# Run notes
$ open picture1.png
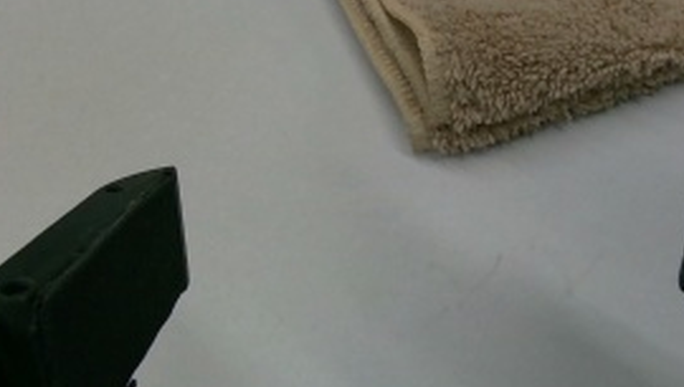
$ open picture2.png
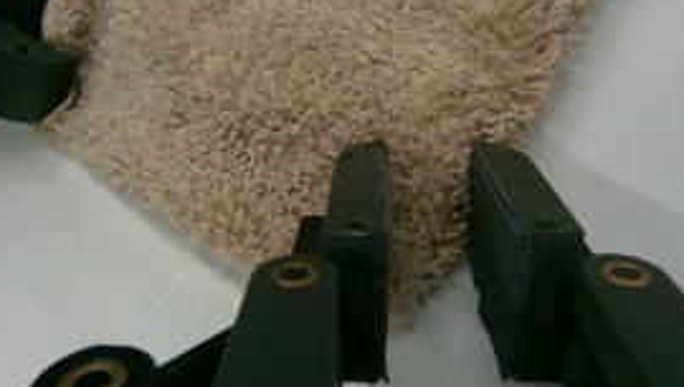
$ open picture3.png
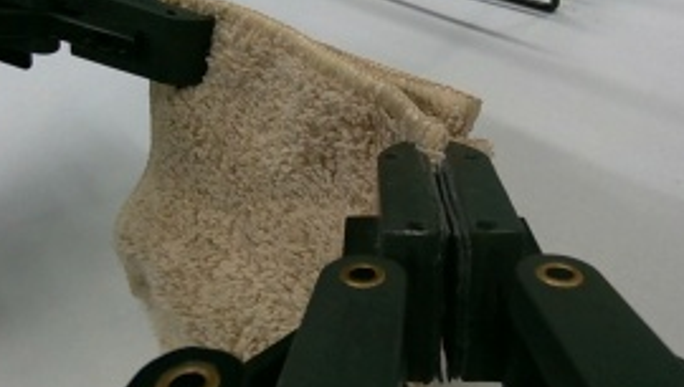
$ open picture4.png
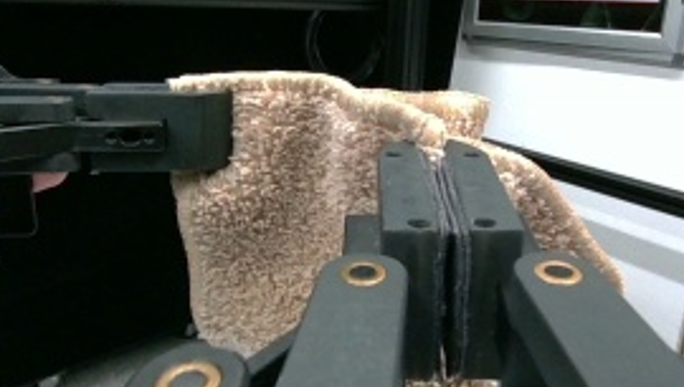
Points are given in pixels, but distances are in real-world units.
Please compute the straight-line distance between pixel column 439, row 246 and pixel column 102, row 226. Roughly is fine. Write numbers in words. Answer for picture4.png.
One hundred forty-five centimetres

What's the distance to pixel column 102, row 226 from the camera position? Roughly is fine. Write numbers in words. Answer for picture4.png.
One hundred forty centimetres

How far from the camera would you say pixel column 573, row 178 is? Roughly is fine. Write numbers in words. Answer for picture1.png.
Fifteen centimetres

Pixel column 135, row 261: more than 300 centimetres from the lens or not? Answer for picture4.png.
Nope

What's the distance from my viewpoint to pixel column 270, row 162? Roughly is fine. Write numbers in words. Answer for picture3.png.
Sixteen centimetres

